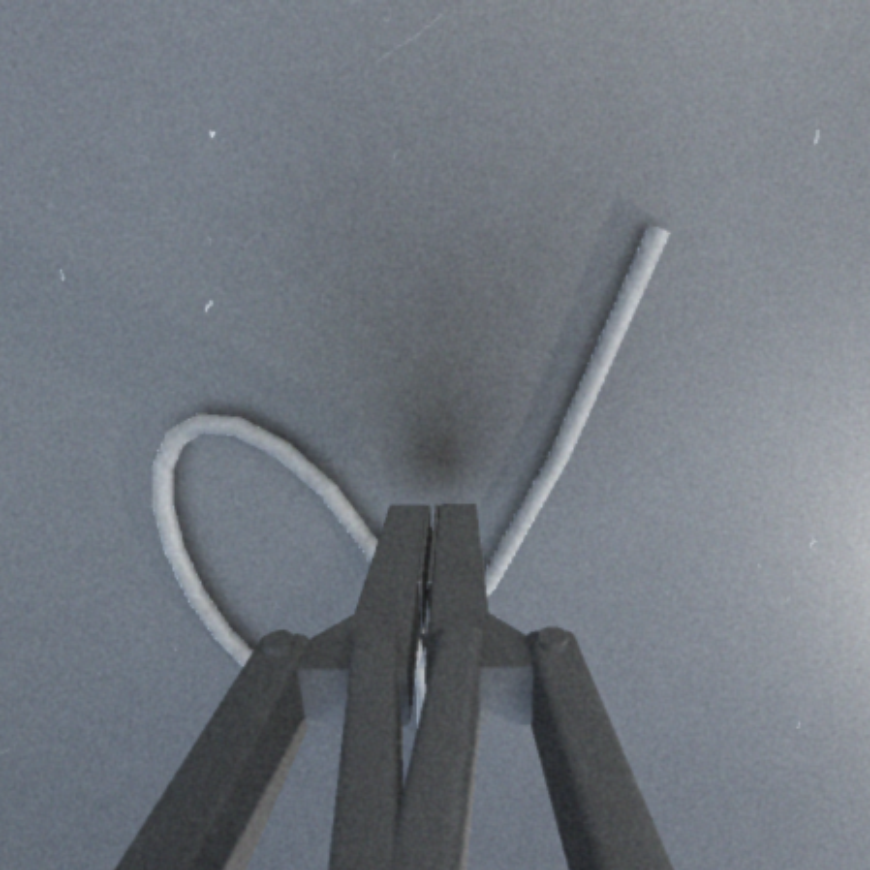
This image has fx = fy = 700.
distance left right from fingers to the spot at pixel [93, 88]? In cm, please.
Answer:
Lining my fingers up with the spot at pixel [93, 88] takes a sideways move of 6.3 cm to the left.
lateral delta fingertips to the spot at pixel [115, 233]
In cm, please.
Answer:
Measured sideways from the fingers, the position of the spot at pixel [115, 233] is 6.4 cm to the left.
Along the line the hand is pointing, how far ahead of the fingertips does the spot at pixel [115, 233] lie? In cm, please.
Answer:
Projected onto the approach axis, the distance from the fingertips to the spot at pixel [115, 233] comes to 1.5 cm.
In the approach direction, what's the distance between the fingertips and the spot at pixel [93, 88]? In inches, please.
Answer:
The gripper's remaining advance to be level with the spot at pixel [93, 88] is 0.6 in.
